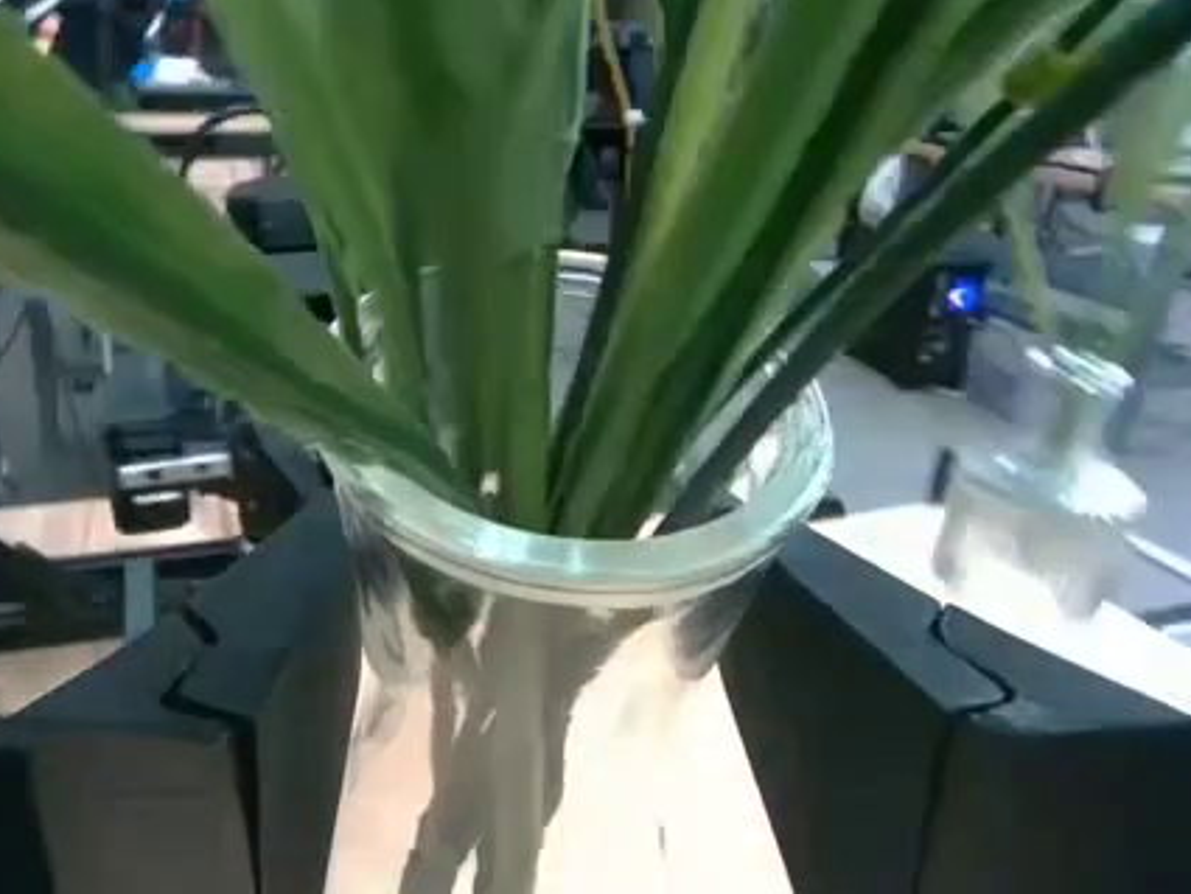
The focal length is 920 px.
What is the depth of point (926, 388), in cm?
325.8
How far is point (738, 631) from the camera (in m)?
0.09
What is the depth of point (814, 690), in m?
0.08
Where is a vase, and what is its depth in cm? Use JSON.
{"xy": [1043, 500], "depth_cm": 30.2}
